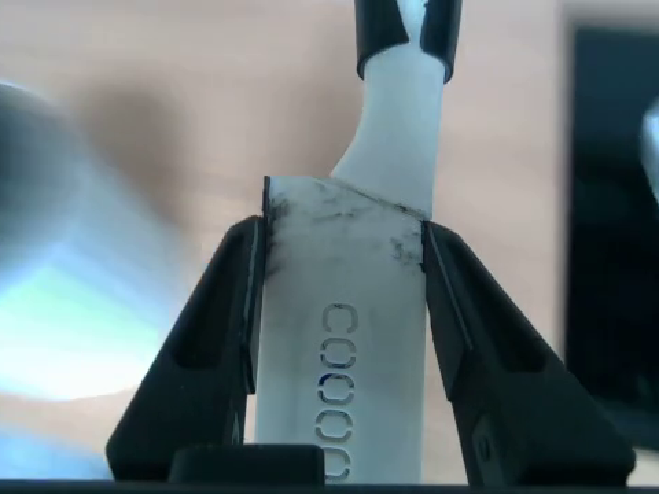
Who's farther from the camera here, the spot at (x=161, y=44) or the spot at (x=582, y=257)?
spot at (x=161, y=44)

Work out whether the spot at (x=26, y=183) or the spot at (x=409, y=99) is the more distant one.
spot at (x=26, y=183)

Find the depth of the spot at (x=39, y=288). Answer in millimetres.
212

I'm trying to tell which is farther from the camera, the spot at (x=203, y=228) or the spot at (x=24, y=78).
spot at (x=24, y=78)

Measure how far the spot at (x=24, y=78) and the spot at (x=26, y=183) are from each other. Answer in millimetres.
411

